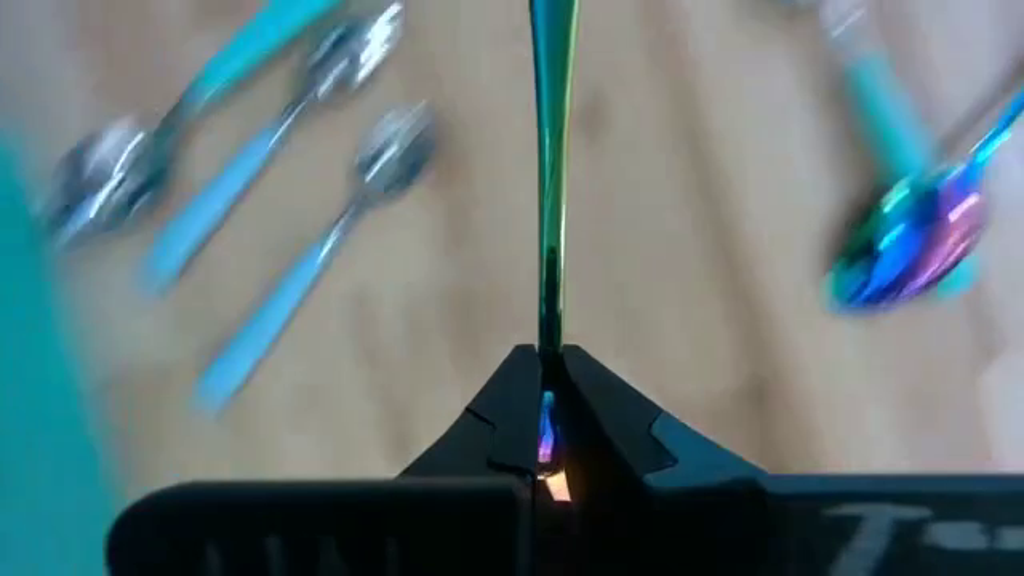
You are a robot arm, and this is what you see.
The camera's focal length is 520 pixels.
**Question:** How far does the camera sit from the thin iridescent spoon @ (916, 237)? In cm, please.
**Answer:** Around 21.8 cm

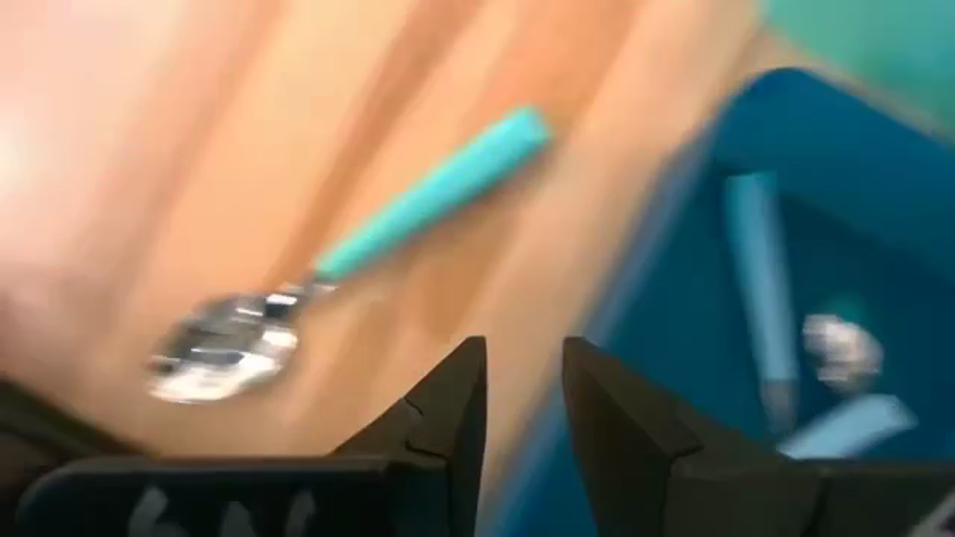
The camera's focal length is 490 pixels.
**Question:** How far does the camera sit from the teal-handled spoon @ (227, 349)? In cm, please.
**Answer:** Around 20.8 cm

